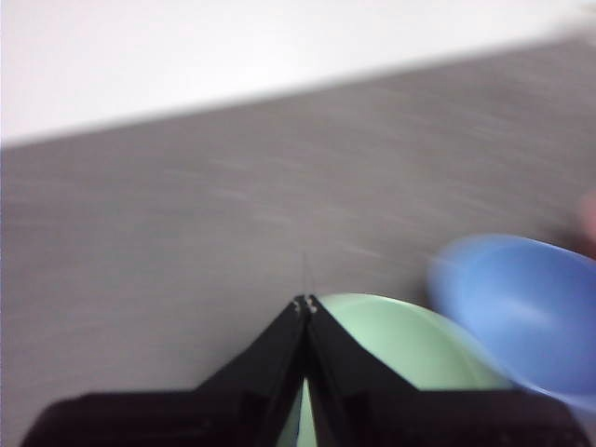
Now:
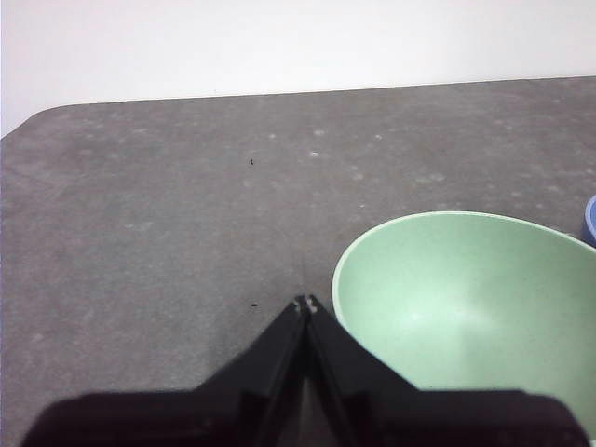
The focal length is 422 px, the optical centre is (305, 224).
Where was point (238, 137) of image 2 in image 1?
[142, 180]
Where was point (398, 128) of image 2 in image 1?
[293, 149]
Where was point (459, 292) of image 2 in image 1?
hidden
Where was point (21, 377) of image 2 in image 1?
out of view
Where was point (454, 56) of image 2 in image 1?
[338, 58]
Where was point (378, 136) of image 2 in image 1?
[276, 162]
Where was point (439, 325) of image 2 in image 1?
hidden
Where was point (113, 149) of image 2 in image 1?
[14, 215]
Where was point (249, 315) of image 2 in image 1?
hidden
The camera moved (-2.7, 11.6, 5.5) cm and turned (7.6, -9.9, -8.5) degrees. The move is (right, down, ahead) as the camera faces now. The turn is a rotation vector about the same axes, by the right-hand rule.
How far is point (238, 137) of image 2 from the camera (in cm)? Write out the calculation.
Match in image 1: (142, 180)
Lens distortion: small
Corrected for the turn = (142, 180) rotated by (-7.6, 9.9, 8.5) degrees = (226, 220)
Disparity in y = 220 - 137 = 83 px
Pixels from centre = 220 - 224 = -4 px
Depth = (focal length · move down - pixels from centre · move ahead) / disparity = (422 · 11.6 - (-4) · 5.5) / 83 = (4895.2 - (-22)) / 83 = 4917.2 / 83 = 59.2 cm
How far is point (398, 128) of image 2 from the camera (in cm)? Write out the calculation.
Match in image 1: (293, 149)
Lens distortion: small
Corrected for the turn = (293, 149) rotated by (-7.6, 9.9, 8.5) degrees = (373, 210)
Disparity in y = 210 - 128 = 82 px
Pixels from centre = 210 - 224 = -14 px
Depth = (focal length · move down - pixels from centre · move ahead) / disparity = (422 · 11.6 - (-14) · 5.5) / 82 = (4895.2 - (-77)) / 82 = 4972.2 / 82 = 60.6 cm
